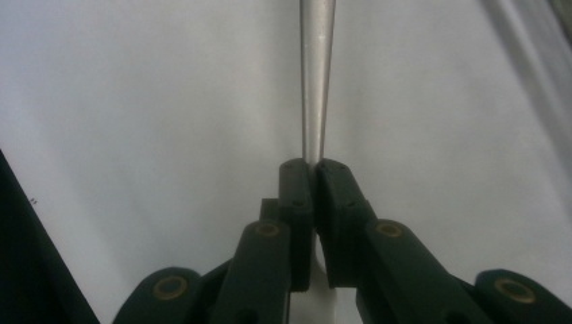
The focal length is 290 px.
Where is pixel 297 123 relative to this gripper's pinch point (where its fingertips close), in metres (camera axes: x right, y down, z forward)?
(-0.004, -0.024, 0.019)

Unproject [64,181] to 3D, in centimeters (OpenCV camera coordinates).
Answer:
(-10.2, 0.9, 13.4)

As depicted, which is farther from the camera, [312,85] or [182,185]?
[182,185]

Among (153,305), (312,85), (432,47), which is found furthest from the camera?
(432,47)

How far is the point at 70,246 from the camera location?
5.34 inches

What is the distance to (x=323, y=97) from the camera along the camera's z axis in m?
0.084

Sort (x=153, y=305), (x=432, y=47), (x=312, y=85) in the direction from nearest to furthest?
1. (x=153, y=305)
2. (x=312, y=85)
3. (x=432, y=47)

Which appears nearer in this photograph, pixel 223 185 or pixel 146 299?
pixel 146 299

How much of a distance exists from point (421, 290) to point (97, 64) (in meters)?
0.150

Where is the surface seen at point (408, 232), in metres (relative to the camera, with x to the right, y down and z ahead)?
(0.028, 0.016, 0.067)

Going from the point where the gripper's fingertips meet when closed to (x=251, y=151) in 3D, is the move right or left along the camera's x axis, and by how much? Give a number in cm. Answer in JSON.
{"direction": "left", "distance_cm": 2.4}

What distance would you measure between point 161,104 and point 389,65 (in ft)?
0.338

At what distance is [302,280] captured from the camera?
0.238 ft

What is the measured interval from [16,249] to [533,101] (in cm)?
24.5

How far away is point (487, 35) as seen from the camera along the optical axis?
5.03 inches

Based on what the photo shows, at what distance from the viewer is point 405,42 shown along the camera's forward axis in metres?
0.129

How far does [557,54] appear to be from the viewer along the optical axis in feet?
0.418

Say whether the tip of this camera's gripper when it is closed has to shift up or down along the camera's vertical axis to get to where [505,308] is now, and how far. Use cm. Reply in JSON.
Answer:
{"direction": "down", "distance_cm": 1.8}

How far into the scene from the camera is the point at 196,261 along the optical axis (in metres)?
0.135

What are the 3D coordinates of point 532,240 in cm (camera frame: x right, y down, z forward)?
(11.2, 3.6, 13.2)

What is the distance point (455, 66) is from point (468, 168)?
0.045 meters

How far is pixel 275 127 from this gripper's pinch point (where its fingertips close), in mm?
32

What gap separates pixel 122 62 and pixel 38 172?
0.064 meters

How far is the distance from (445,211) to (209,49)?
0.423 feet

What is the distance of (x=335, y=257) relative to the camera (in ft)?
0.240

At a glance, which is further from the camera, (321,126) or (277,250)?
(321,126)

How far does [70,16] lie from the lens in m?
0.130
